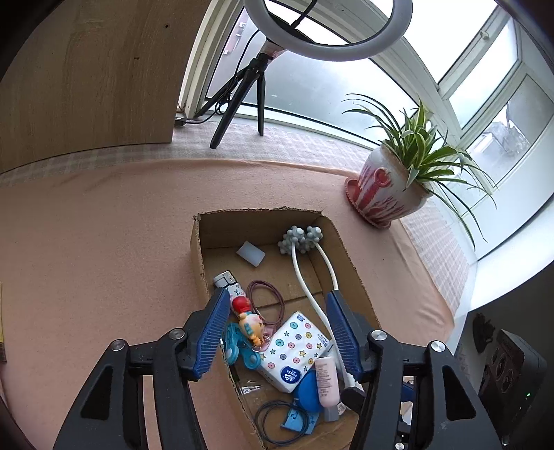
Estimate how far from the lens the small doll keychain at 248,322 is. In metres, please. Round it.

0.18 m

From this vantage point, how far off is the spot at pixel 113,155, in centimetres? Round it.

24 cm

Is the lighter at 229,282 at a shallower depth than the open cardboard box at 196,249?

No

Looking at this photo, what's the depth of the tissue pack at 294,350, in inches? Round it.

7 in

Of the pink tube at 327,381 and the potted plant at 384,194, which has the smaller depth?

The pink tube

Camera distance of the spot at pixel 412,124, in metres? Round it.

0.31 m

